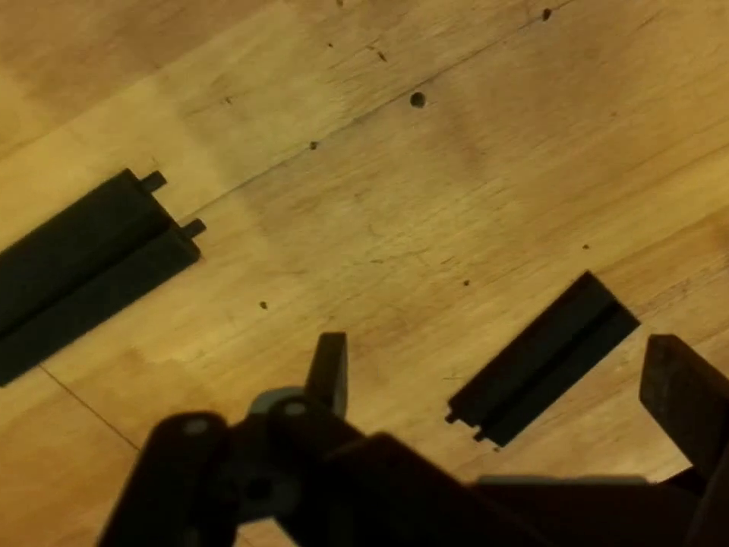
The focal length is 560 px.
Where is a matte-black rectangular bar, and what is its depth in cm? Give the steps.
Position in the image: (158, 260)
Edge pixels: (75, 291), (97, 324)
Apparent size = √((97 - 75)² + (324 - 291)²) = 40 px
Actual size ≈ 2.4 cm
Distance = focal length × actual size / apparent size = 560 × 2.4 / 40 = 33.6 cm
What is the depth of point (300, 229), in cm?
36.1
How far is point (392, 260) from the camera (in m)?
0.384
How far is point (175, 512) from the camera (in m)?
0.085
